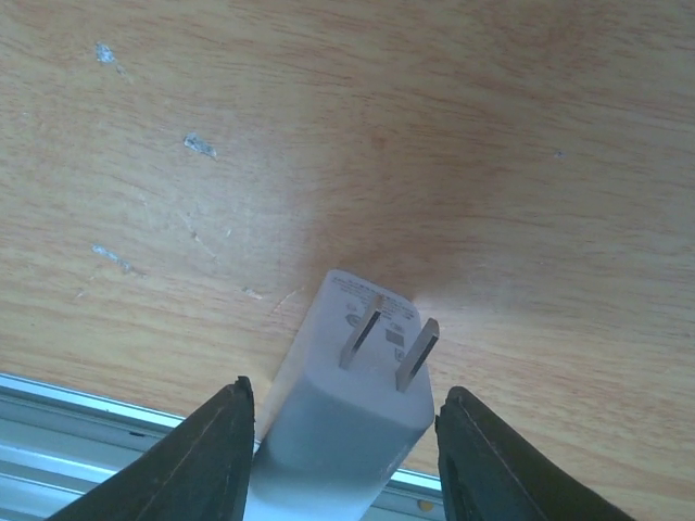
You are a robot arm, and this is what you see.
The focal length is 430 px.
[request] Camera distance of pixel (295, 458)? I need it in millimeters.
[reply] 84 mm
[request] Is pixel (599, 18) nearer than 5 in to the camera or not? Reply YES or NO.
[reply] YES
